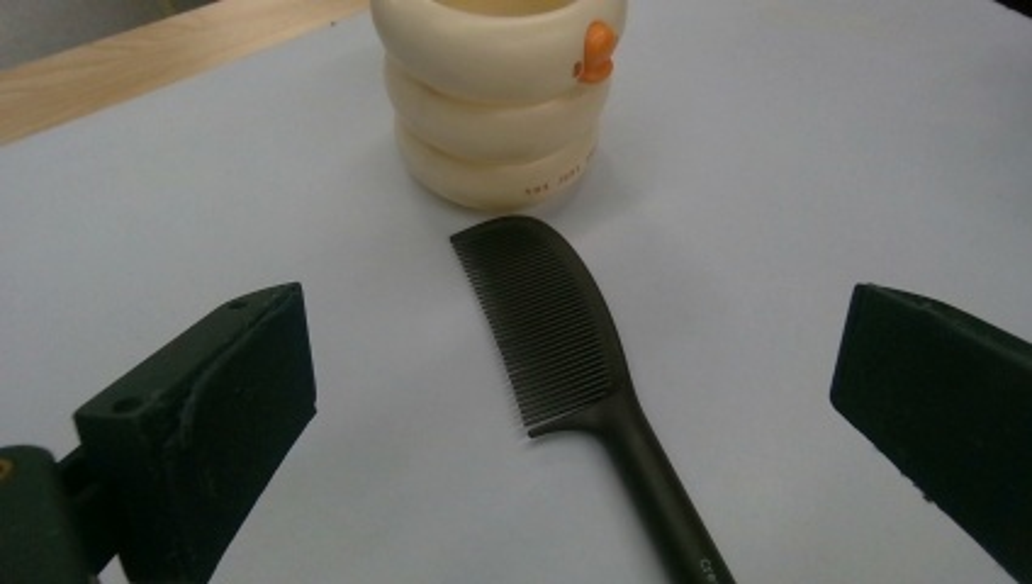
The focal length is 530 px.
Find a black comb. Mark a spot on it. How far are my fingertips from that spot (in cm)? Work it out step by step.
Where the fingertips would meet: pixel (563, 301), depth ≈ 11.2 cm
Black comb: pixel (573, 366), depth ≈ 21.6 cm
Ahead = object depth − fingertip depth = 21.6 − 11.2 = 10.4 cm
Right of the fingertips ≈ 1.3 cm
Down from the fingertips ≈ 2.8 cm
Straight-line distance = √(ahead² + right² + down²) = √(10.4² + 1.3² + 2.8²) = 10.8 cm
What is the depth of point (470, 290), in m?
0.242
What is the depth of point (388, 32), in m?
0.206
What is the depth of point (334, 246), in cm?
25.2
